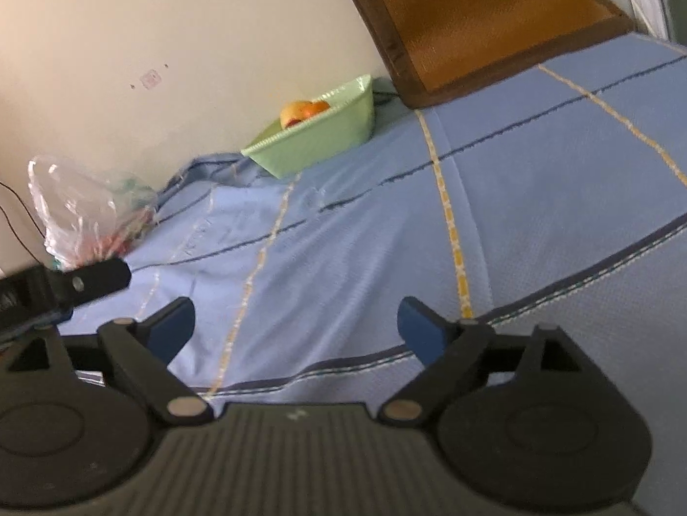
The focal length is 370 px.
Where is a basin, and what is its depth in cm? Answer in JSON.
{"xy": [320, 136], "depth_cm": 39.2}
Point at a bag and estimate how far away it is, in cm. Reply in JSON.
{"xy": [80, 214], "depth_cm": 53.8}
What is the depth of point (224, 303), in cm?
27.7
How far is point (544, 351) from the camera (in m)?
0.073
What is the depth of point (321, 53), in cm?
49.2
